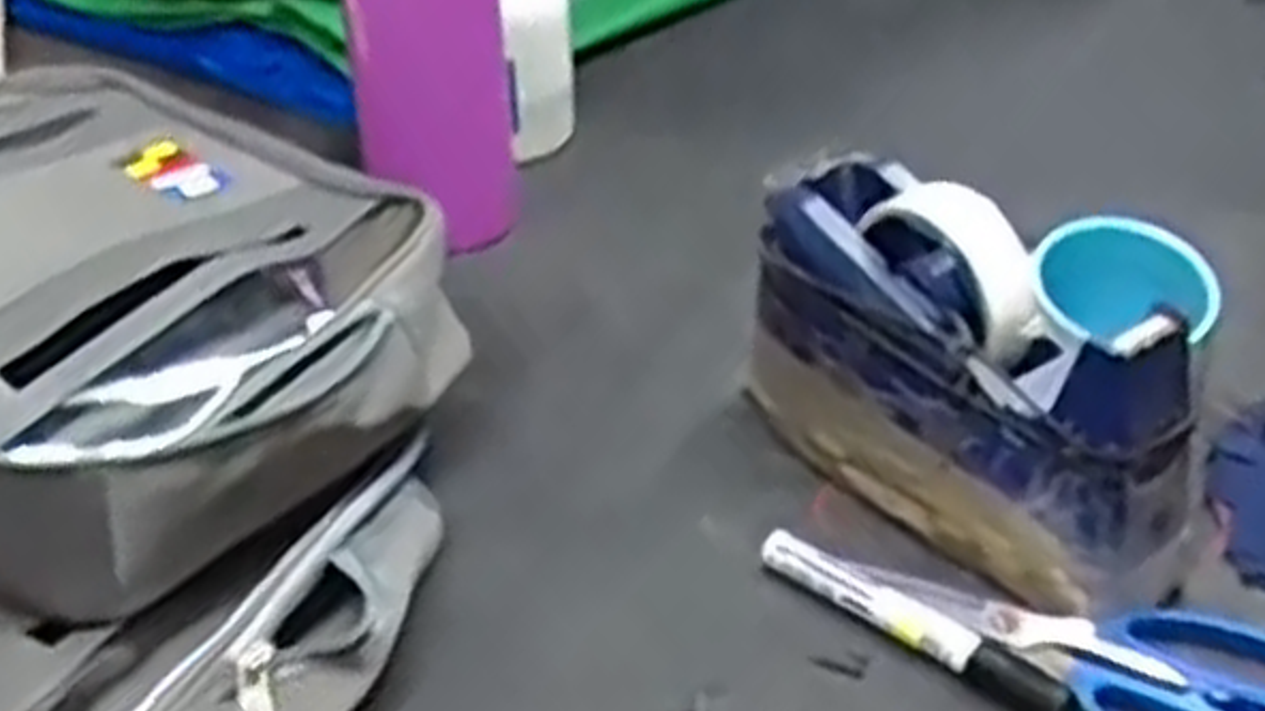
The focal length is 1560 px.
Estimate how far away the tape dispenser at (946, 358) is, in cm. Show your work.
Edges: (758, 243), (1194, 512)
Physical span ≈ 20.5 cm
Span in pixels = √((1194 − 758)² + (512 − 243)²) = 512 px
Distance from the camera = focal length × physical span ÷ span in pixels = 1560 × 20.5 ÷ 512 = 62.5 cm
